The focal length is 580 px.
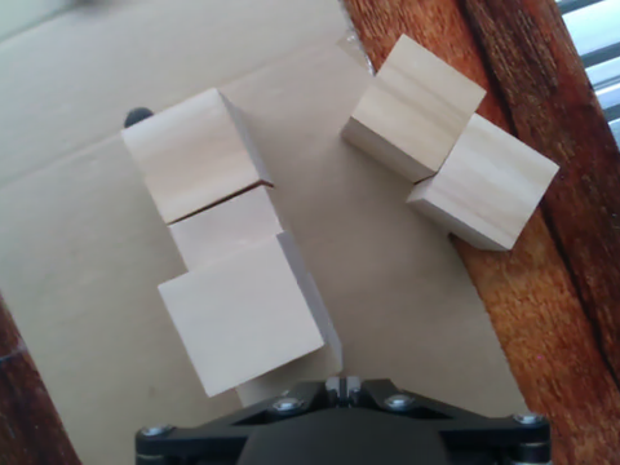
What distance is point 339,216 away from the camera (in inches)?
15.55

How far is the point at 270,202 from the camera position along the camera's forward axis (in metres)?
0.34

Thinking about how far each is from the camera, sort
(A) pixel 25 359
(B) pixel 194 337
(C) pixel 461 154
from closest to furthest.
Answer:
(B) pixel 194 337 → (C) pixel 461 154 → (A) pixel 25 359

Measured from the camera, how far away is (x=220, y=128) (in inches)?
13.25

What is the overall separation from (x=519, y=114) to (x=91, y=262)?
0.31 m

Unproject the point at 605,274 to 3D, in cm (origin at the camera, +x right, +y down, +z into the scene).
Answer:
(20.5, 2.9, 39.3)

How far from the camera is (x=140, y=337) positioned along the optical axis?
406mm

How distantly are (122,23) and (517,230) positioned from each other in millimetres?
289

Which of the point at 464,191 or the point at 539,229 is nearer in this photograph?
the point at 464,191

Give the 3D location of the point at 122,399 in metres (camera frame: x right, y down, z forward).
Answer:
(-0.127, 0.113, 0.409)

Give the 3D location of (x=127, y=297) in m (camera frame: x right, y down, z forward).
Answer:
(-0.123, 0.044, 0.405)

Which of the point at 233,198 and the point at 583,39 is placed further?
the point at 583,39

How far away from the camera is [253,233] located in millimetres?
336

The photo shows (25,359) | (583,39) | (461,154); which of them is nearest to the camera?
(461,154)

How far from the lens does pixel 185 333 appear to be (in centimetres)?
28.4

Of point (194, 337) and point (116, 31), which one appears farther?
point (116, 31)

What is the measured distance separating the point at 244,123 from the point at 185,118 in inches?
2.55

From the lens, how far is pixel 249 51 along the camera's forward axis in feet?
1.30

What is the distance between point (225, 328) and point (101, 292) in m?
0.16

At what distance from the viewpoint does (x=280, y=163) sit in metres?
0.40

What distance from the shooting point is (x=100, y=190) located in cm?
40.4

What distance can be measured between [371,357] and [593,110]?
0.748 ft

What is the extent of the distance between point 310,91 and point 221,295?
6.81 inches
